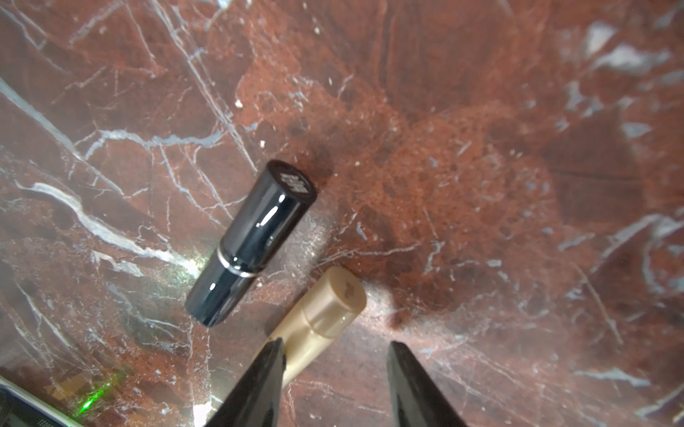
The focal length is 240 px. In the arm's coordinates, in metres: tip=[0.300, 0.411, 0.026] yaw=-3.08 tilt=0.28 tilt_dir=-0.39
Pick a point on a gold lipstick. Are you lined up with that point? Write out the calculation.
Gold lipstick: pixel (325, 314)
Where the gripper would land: (337, 344)
Gap right in the image ≈ -0.004 m
Gap up in the image ≈ 0.014 m
Image right, in the arm's axes = (cos(yaw), sin(yaw)) = (cos(-3.08), sin(-3.08)) = (-0.998, -0.062)
Image up, in the arm's axes = (-sin(yaw), cos(yaw)) = (0.062, -0.998)
Move = gap right * image right + gap up * image up = -0.004 * (-0.998, -0.062) + 0.014 * (0.062, -0.998) = (0.005, -0.014) m
Target = tip + move = (0.300, 0.411) + (0.005, -0.014) = (0.305, 0.397) m
Distance to move = sqrt(0.005^2 + (-0.014)^2) = 0.015 m
Lined up (within 0.02 m)? 0.015 < 0.02, so yes
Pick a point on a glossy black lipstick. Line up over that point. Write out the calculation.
Glossy black lipstick: pixel (251, 244)
Where the gripper would land: (337, 344)
Gap right in the image ≈ -0.028 m
Gap up in the image ≈ 0.043 m
Image right, in the arm's axes = (cos(yaw), sin(yaw)) = (cos(-3.08), sin(-3.08)) = (-0.998, -0.062)
Image up, in the arm's axes = (-sin(yaw), cos(yaw)) = (0.062, -0.998)
Move = gap right * image right + gap up * image up = -0.028 * (-0.998, -0.062) + 0.043 * (0.062, -0.998) = (0.031, -0.041) m
Target = tip + move = (0.300, 0.411) + (0.031, -0.041) = (0.331, 0.370) m
Distance to move = sqrt(0.031^2 + (-0.041)^2) = 0.051 m
Lined up before moving (within 0.02 m)? 0.051 >= 0.02, so no
